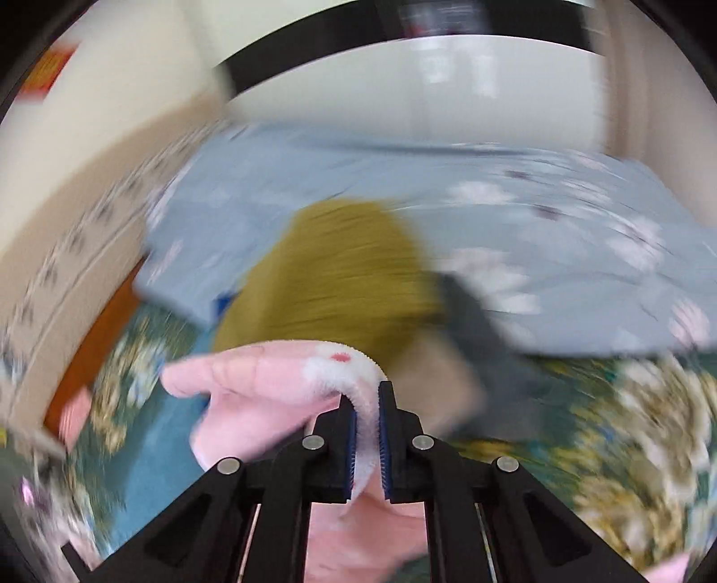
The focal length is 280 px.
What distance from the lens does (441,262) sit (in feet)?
1.493

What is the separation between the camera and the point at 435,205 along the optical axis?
1.839 ft

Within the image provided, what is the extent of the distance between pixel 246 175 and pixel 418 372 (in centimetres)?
80.0

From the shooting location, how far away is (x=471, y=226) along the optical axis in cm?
48.7

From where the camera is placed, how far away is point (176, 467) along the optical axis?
1.239ft

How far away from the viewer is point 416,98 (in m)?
0.964

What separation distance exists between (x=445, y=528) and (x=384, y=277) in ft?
0.843

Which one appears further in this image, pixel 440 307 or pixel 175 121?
pixel 175 121

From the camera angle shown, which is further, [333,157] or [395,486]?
[333,157]

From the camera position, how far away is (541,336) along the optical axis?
34.1 cm

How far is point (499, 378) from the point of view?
11.63 inches

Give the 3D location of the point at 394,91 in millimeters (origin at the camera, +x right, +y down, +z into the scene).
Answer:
(146, -1041, 968)

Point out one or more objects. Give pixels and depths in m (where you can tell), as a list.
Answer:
- pale blue floral duvet (493, 224): 0.473 m
- mustard knit (341, 274)

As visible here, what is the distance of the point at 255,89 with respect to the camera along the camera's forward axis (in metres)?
1.049

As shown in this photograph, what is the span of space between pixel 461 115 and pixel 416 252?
1.128 meters

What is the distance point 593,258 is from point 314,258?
471 millimetres

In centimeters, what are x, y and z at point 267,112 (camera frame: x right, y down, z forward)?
(-53.6, -112.6, 116.7)
